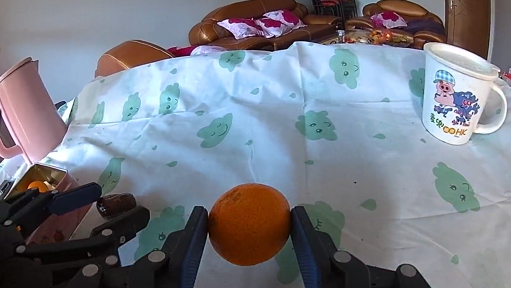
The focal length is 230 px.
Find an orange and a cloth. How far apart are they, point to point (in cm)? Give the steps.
Orange: pixel (249, 220), depth ≈ 10.6 cm
Cloth: pixel (374, 179), depth ≈ 17.8 cm
Difference across the image ≈ 11.0 cm
Depth difference = 17.8 - 10.6 = 7.2 cm
Total distance = sqrt(difference across the image^2 + depth difference^2) = sqrt(11.0^2 + 7.2^2) = 13.1 cm
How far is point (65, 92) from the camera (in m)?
1.75
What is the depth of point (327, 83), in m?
0.30
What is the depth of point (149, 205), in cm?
20.3
